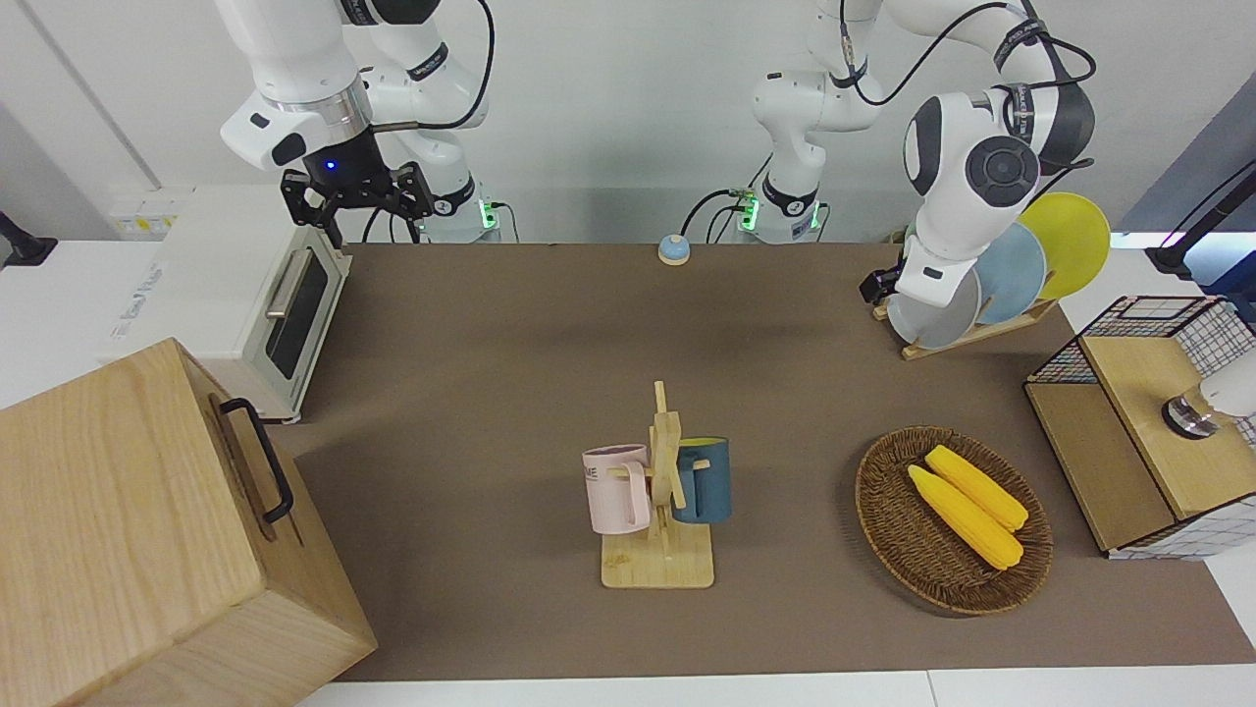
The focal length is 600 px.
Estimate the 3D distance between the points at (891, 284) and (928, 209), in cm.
19.5
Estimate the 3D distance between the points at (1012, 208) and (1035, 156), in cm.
5.3
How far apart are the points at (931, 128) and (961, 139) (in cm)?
4.3
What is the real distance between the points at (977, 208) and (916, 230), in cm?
11.3
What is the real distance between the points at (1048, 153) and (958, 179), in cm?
12.8
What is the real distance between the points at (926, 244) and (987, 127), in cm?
14.2
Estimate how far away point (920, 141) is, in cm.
67.2
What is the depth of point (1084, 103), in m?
0.633
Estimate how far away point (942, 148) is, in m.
0.654
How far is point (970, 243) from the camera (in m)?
0.671
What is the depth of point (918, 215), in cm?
72.7
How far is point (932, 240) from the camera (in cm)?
70.7
